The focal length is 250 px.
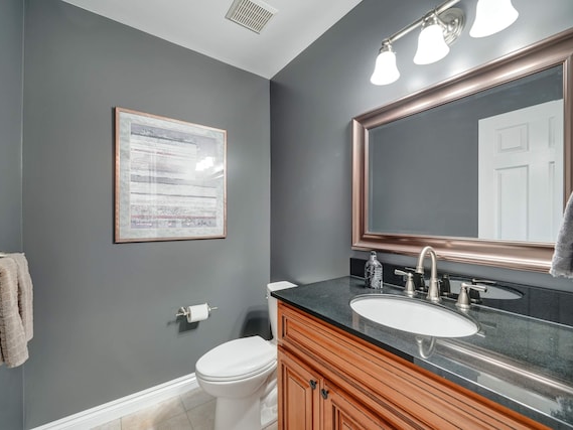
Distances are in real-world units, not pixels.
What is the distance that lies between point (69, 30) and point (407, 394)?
2297 mm

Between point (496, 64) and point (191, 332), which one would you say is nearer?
point (496, 64)

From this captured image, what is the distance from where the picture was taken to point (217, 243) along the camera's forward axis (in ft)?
6.33

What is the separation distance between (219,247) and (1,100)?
134 cm

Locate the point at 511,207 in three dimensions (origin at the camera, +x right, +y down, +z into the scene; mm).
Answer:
(806, -25, 915)

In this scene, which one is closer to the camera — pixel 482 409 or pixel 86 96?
pixel 482 409

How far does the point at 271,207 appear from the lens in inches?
86.8

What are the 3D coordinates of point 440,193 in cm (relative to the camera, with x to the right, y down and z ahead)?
(69, -9, 113)

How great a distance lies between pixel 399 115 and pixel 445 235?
24.3 inches

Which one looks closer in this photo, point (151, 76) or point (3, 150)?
point (3, 150)

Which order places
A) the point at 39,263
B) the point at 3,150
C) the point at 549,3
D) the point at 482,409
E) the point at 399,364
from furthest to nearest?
the point at 39,263 > the point at 3,150 > the point at 549,3 > the point at 399,364 > the point at 482,409

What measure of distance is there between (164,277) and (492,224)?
71.4 inches

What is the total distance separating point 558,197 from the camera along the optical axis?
0.81 m

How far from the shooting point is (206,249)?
1.88m

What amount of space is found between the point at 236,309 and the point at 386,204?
141cm

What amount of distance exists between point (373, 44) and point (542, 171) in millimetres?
1017

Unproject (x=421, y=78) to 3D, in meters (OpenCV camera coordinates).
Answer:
(0.63, -0.64, 1.18)

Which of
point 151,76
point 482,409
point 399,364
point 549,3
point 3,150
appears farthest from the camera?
point 151,76

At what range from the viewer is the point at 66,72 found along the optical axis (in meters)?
1.41

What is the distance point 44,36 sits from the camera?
135 centimetres

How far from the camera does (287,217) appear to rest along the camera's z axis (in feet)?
6.59

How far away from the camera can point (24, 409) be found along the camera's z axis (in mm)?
1311

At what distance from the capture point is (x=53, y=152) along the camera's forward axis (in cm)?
138
